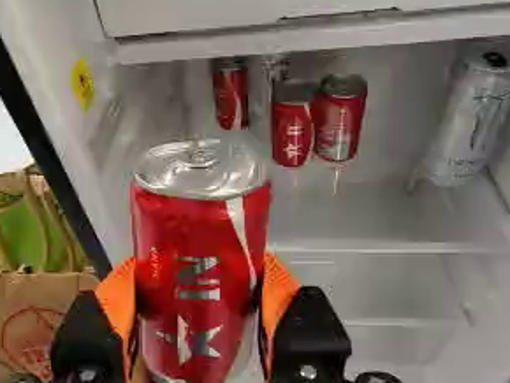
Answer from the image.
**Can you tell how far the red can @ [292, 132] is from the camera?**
around 51.7 cm

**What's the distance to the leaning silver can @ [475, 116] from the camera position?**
around 43.4 cm

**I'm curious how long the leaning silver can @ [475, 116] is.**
around 15.5 cm

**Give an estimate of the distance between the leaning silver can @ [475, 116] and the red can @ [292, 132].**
around 19.0 cm

